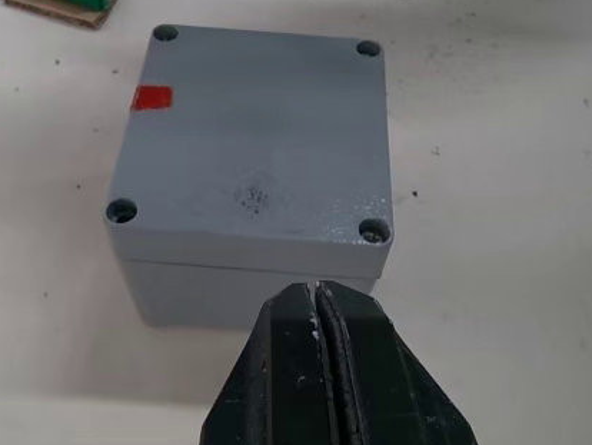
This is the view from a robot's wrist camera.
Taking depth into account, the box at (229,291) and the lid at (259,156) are 1.5 in apart.
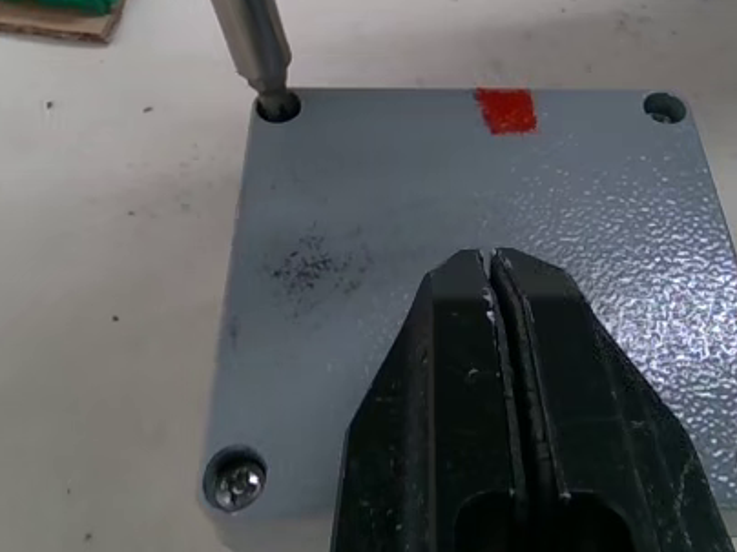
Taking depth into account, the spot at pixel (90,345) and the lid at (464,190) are 3.6 in apart.
